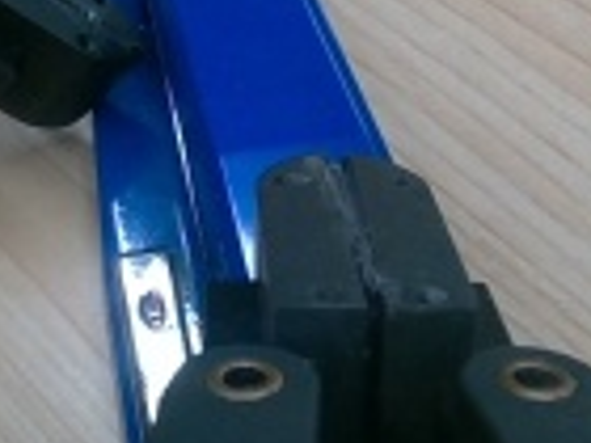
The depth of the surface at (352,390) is 8.0 cm.
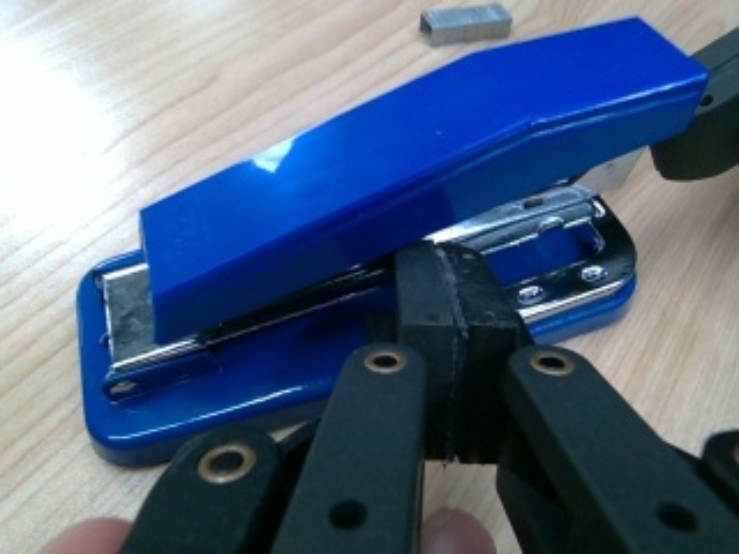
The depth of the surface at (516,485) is 6.3 cm.
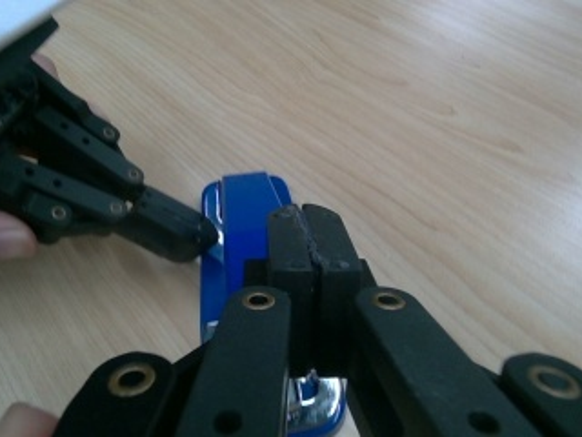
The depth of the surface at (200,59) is 30.7 cm.
